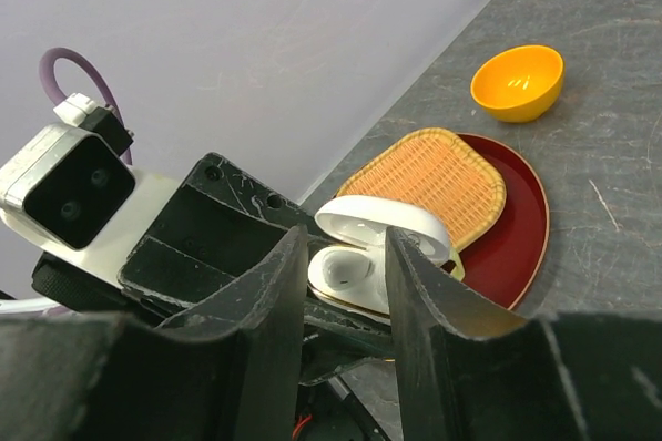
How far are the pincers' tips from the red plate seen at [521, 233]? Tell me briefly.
Something like 36.1 cm.
